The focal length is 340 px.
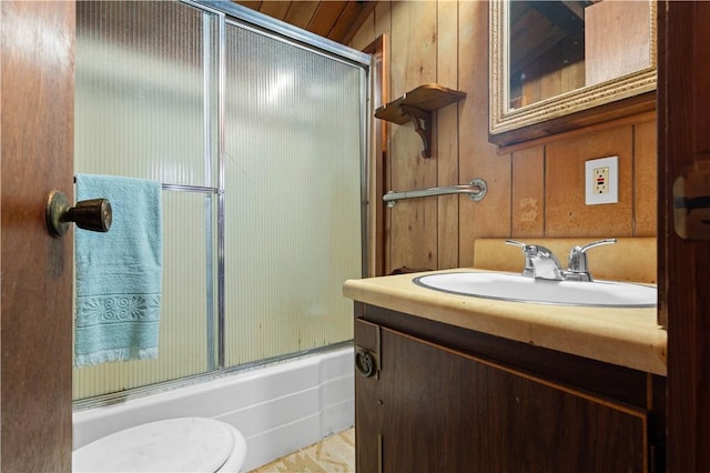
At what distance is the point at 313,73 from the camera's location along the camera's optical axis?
1468 mm

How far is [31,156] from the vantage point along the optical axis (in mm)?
337

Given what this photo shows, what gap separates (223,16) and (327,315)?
1224 millimetres

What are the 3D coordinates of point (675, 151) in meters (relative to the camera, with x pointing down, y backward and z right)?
(-0.07, -0.26, 0.25)

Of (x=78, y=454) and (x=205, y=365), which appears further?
(x=205, y=365)

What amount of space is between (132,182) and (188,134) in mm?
252

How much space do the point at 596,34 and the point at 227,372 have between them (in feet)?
4.95

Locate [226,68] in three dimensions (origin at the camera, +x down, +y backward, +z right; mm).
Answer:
(-614, -1228, -468)

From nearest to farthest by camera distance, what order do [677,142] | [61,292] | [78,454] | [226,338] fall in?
[677,142] < [61,292] < [78,454] < [226,338]

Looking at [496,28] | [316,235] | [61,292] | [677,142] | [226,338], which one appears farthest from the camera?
[316,235]

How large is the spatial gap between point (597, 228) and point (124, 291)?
1316 mm

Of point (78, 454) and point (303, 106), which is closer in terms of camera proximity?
point (78, 454)

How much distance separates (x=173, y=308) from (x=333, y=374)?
0.69 m

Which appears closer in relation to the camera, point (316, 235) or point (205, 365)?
point (205, 365)

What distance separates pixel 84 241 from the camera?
0.95m

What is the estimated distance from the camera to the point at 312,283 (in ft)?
4.70

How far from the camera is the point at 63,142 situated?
41cm

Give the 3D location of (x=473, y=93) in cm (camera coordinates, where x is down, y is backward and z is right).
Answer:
(-48, -114, 40)

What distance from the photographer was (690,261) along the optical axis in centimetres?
25

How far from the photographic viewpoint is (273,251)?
1.32 m

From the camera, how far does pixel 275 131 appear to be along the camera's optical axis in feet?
4.40

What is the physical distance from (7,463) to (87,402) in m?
0.92

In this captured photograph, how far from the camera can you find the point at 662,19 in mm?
274
